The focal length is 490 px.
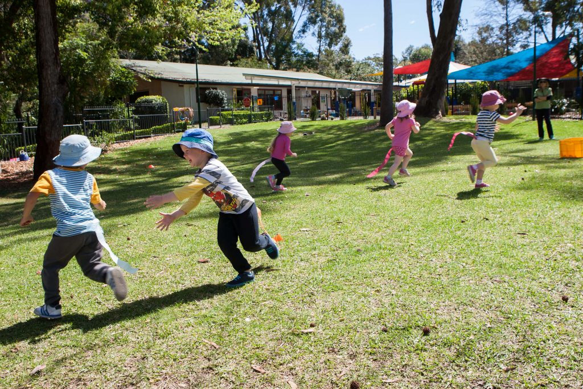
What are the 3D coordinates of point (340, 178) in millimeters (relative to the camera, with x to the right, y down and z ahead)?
(1109, -359, 11070)

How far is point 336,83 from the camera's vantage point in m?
43.6

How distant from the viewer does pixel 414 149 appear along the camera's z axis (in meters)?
16.1

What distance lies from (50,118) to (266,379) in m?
12.8

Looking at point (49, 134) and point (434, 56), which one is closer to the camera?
point (49, 134)

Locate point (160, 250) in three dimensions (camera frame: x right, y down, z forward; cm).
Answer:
(-161, 69, 607)

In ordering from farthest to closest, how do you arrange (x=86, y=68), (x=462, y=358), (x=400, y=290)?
(x=86, y=68) > (x=400, y=290) > (x=462, y=358)

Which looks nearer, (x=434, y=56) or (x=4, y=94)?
(x=4, y=94)

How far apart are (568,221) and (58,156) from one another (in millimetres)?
5581

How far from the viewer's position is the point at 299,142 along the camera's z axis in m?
20.7

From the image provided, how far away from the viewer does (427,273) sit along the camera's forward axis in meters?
4.62

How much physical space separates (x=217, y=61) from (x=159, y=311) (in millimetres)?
56512

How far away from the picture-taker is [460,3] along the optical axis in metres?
21.0

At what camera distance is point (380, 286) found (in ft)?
14.4

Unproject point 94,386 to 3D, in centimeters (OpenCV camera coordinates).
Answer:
(-127, 124, 317)

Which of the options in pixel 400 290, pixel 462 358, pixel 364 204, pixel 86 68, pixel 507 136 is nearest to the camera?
pixel 462 358

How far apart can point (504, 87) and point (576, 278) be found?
36.7 metres

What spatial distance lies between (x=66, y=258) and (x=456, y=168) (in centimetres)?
898

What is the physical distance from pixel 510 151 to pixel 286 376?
12.2 meters

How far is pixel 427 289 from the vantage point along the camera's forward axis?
13.9 ft

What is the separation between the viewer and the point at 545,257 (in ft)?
15.5

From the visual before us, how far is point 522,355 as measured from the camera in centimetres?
315
